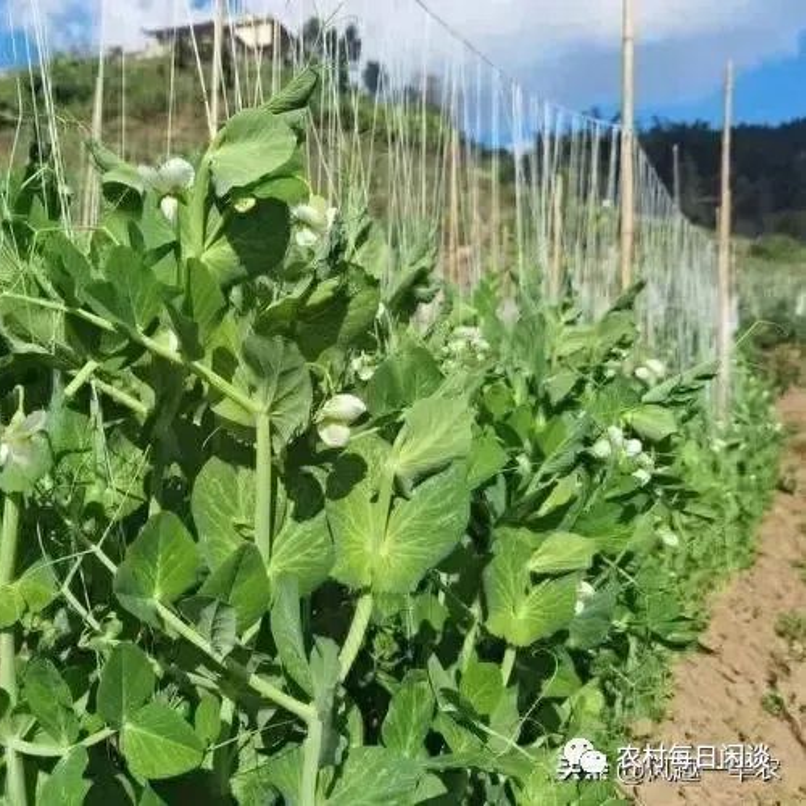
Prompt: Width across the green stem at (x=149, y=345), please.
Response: about 0.5 centimeters

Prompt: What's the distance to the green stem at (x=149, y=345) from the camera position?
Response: about 88.9 centimeters

